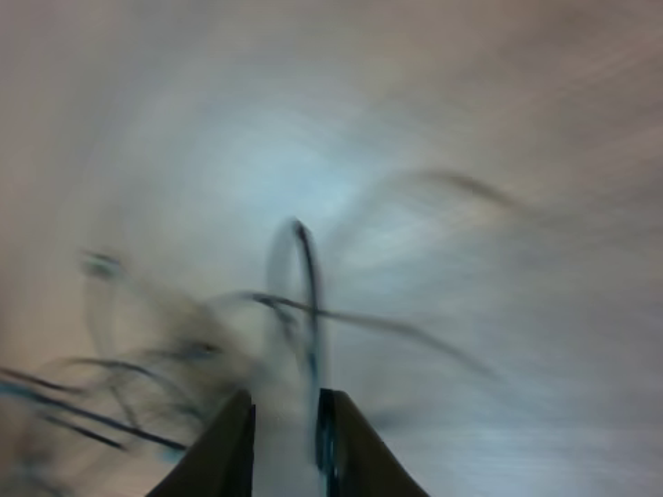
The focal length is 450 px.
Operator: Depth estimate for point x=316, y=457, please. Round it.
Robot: 11 in or so.
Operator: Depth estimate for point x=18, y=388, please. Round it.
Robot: 23 in or so.
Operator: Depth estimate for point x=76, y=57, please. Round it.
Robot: 12 in or so.
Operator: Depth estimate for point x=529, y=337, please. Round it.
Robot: 7 in or so.
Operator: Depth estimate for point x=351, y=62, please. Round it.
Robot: 7 in or so.
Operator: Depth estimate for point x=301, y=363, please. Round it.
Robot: 10 in or so.
